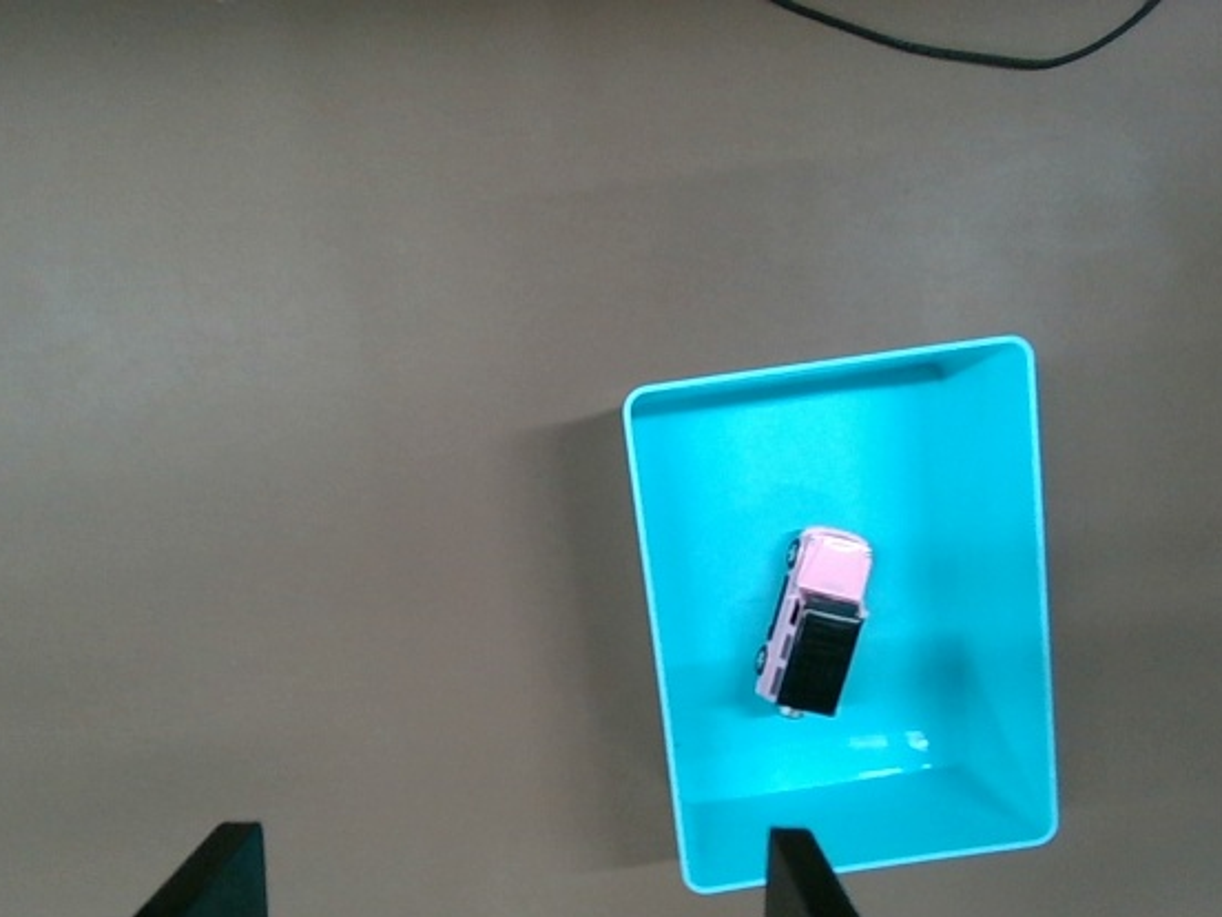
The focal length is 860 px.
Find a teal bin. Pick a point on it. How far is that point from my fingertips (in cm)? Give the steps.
Where the fingertips would meet: at (524, 847), depth ~ 16.4 cm
Teal bin: at (902, 448), depth ~ 60.1 cm
Forward = object depth - fingertip depth = 60.1 - 16.4 = 43.7 cm
Right of the fingertips ~ 23.7 cm
Down from the fingertips ~ -12.1 cm
Straight-line distance = sqrt(forward**2 + right**2 + down**2) = sqrt(43.7**2 + 23.7**2 + (-12.1)**2) = 51.2 cm
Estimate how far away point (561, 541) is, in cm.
60.7
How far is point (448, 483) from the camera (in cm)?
59.9
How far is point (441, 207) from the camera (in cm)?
56.8
